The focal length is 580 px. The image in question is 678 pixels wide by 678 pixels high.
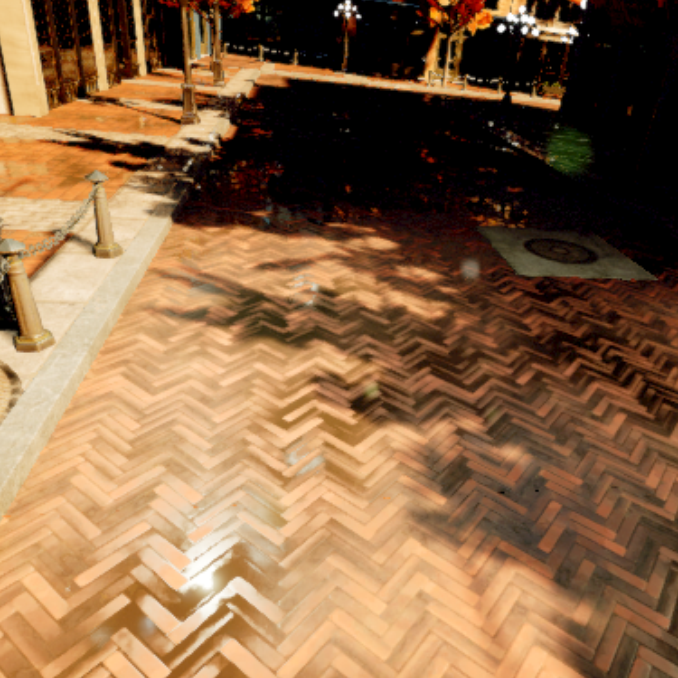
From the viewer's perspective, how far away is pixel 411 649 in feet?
9.06

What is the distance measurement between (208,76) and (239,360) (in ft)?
74.8

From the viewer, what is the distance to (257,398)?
458 centimetres

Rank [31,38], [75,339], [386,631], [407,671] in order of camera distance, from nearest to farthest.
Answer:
[407,671] < [386,631] < [75,339] < [31,38]

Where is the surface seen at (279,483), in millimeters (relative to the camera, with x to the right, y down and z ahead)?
(-354, 920, 3756)

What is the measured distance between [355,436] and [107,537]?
5.43 ft

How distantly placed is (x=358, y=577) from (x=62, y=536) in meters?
1.63

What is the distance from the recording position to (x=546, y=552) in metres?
3.28

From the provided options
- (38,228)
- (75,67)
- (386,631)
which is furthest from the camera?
(75,67)

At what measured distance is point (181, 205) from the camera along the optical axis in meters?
8.74

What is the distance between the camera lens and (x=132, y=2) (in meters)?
21.1

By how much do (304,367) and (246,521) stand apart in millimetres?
1757

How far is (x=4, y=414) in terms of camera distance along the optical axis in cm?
405

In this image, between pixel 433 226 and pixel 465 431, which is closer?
pixel 465 431

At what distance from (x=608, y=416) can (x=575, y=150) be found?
44.9 ft

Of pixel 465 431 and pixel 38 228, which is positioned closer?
pixel 465 431

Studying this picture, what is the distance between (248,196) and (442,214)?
317cm

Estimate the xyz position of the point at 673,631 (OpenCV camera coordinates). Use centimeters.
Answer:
(176, 154, 283)

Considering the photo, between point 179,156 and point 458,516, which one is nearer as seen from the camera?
point 458,516

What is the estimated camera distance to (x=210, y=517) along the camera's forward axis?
11.5 ft

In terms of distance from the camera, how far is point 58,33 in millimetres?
14809

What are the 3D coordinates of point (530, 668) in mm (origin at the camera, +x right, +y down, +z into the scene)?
(924, 1574, 2668)

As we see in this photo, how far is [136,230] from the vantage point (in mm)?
7378
